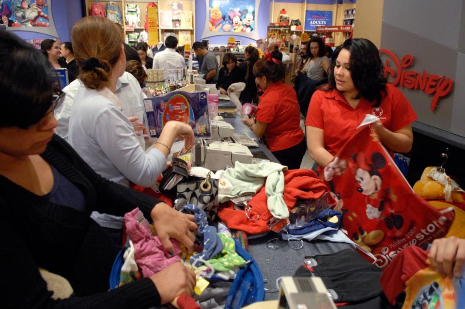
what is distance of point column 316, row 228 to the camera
about 1.77 m
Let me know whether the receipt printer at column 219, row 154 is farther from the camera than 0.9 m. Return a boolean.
true
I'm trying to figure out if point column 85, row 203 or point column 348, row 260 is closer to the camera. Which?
point column 85, row 203
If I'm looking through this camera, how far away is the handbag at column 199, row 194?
about 1.78 m
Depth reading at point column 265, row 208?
about 1.79 m
